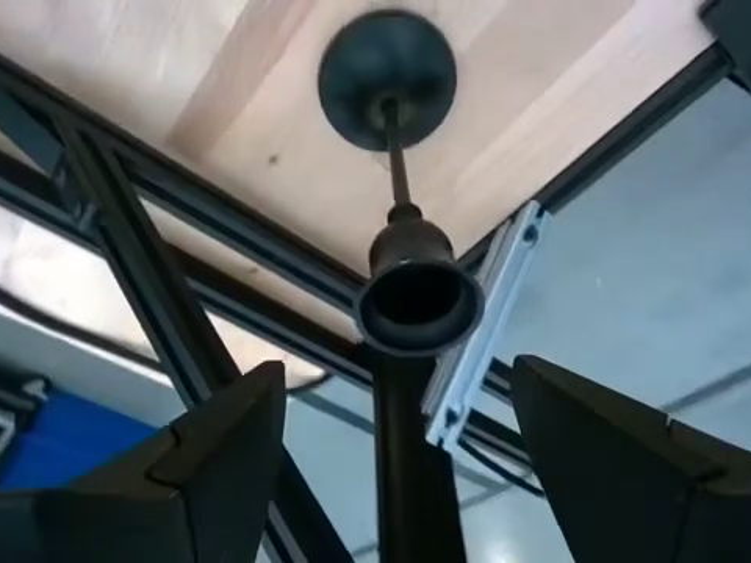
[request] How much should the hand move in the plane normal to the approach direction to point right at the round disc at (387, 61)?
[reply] It's 0.8 cm right and 7.4 cm up.
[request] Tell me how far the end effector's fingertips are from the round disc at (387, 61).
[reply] Distance is 18.9 cm.
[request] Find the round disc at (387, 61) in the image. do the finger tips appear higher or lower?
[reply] The finger tips are lower in the image.
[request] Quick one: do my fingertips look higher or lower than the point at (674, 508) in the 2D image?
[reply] The fingertips are higher in the 2D image.
